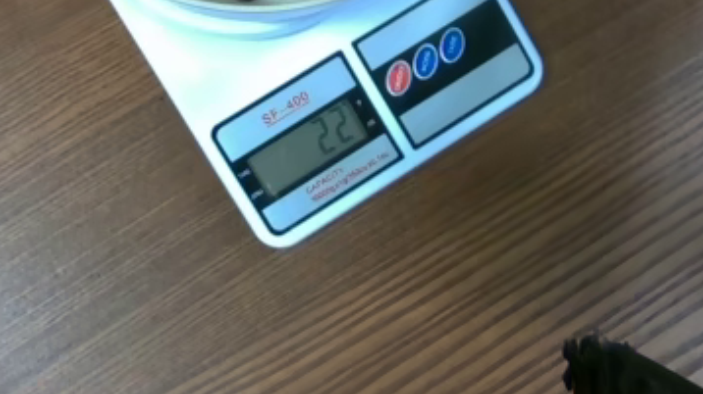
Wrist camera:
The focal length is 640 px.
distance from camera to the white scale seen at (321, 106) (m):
0.279
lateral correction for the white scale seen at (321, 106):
right
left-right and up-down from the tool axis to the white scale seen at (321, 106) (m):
0.014 to the right, 0.036 down
